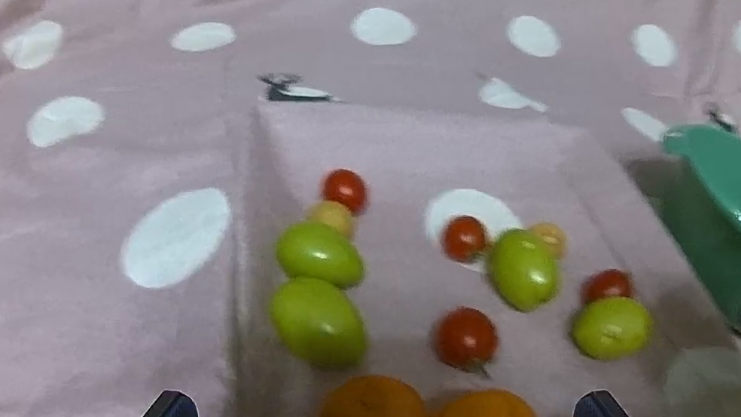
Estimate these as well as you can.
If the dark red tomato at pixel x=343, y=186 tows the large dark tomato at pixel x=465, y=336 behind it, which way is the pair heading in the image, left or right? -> left
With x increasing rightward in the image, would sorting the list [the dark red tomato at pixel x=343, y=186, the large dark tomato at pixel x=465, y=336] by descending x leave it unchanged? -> no
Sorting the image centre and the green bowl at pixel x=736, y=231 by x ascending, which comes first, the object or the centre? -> the centre
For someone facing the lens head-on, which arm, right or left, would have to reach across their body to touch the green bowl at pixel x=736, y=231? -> right
